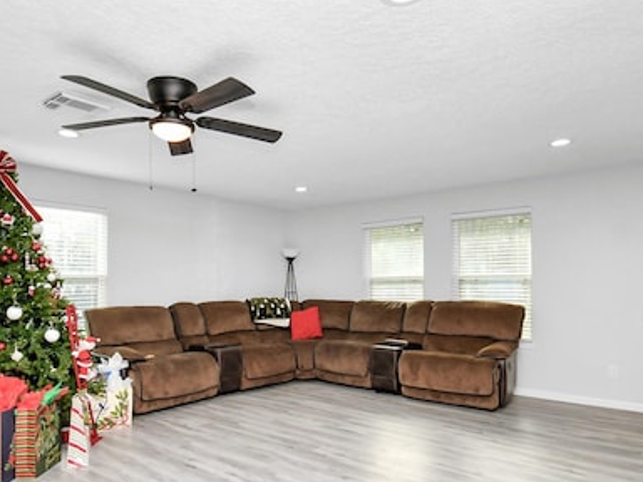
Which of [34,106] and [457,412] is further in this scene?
[457,412]

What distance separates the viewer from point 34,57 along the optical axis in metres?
2.30

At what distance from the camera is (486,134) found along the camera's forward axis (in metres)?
3.75

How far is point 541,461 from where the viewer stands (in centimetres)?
318

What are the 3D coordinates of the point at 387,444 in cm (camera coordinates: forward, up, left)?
(342, -150, -47)

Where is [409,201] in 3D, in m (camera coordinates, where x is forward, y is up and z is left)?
(6.10, 0.47, -1.06)

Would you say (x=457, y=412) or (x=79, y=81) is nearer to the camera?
(x=79, y=81)

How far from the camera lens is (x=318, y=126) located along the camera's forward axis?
3.47m

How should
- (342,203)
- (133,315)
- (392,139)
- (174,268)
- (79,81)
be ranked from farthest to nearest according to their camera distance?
(342,203) > (174,268) > (133,315) > (392,139) > (79,81)

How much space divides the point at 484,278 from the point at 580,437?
2115mm

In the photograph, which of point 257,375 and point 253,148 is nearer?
point 253,148

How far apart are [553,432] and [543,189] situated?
98.4 inches

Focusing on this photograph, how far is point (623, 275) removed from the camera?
4762 mm

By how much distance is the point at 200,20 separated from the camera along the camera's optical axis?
2.05 metres

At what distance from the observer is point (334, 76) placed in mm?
2665

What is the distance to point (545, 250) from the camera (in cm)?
516

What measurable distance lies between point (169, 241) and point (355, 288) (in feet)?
8.35

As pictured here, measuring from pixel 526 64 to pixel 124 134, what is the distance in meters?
2.64

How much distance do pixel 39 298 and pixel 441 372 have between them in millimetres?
3580

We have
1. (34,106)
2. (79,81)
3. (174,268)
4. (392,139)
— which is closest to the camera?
(79,81)

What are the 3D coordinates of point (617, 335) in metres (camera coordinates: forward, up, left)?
(4.74, -0.92, -2.78)

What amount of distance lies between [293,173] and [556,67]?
2650mm

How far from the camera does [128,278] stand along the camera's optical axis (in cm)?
505
